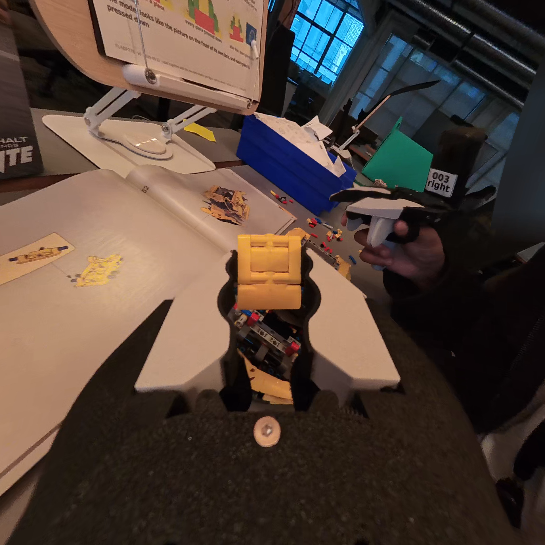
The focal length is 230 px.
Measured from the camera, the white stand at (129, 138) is 38.2cm away.
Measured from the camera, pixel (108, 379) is 6.4cm away.
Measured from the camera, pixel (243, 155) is 57.7cm away.
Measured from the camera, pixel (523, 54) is 383.2cm away.
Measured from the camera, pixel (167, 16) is 24.8cm away.
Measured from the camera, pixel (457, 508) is 4.0cm away.
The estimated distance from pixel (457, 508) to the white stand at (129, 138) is 51.0cm.
